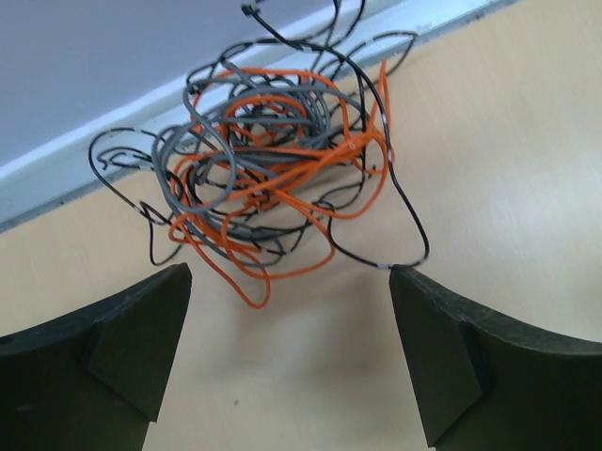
<question>Camera distance of the spot at [80, 405]?
[A] 8 cm
[B] 12 cm</question>
<answer>A</answer>
<question>Measure the straight-line distance from the spot at [68, 133] to the spot at [501, 430].
[A] 67 cm
[B] 40 cm
[C] 14 cm
[D] 24 cm</question>
<answer>D</answer>
<question>How distant is the spot at [80, 405] from the spot at [165, 280]?
[A] 3 cm
[B] 10 cm
[C] 18 cm
[D] 5 cm</question>
<answer>D</answer>
<question>depth check: the spot at [165, 280] vs the spot at [286, 110], which is farther
[A] the spot at [165, 280]
[B] the spot at [286, 110]</question>
<answer>B</answer>
